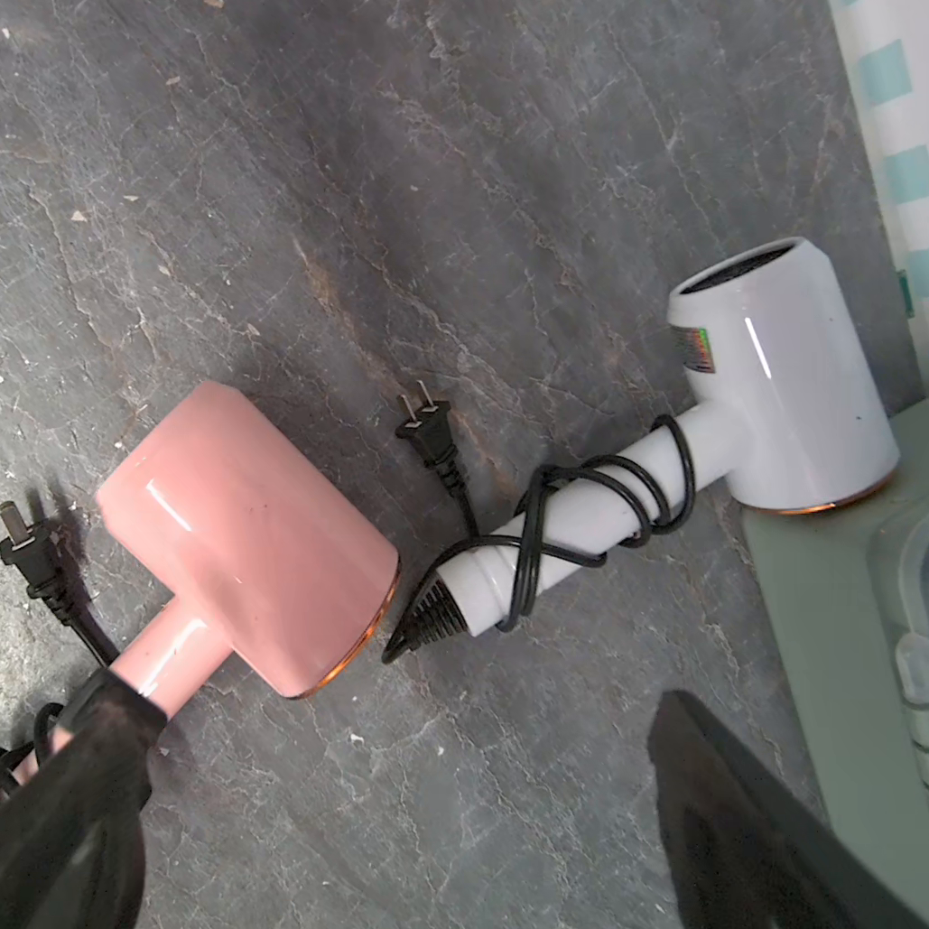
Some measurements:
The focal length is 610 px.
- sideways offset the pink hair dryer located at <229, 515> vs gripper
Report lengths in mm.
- The TCP must translate sideways to align with the pink hair dryer located at <229, 515>, by 58 mm left.
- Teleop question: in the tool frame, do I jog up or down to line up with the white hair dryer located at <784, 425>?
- In the gripper frame, pointing straight at the white hair dryer located at <784, 425> requires the gripper to move down.
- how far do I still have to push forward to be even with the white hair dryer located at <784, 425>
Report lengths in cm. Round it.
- The along-axis distance from the fingertips to the white hair dryer located at <784, 425> works out to 19 cm.
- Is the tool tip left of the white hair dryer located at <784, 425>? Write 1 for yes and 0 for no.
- 1
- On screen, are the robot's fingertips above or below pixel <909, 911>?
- In the photo, the robot's fingertips are above pixel <909, 911>.
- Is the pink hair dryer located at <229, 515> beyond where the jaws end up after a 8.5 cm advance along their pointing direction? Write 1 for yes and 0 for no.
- 1
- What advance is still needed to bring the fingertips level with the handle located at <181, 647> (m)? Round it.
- Counting only the direction the gripper points, the handle located at <181, 647> is ahead of the jaw tips by 0.12 m.
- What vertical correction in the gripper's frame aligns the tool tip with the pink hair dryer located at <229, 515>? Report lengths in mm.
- The gripper's vertical error to the pink hair dryer located at <229, 515>, expressed in its own frame, is 45 mm down.
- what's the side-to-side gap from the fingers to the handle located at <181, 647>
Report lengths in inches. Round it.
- The lateral move that lines the hand up with the handle located at <181, 647> is 3 in left.
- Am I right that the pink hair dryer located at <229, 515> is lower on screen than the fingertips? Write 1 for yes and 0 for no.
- 0.
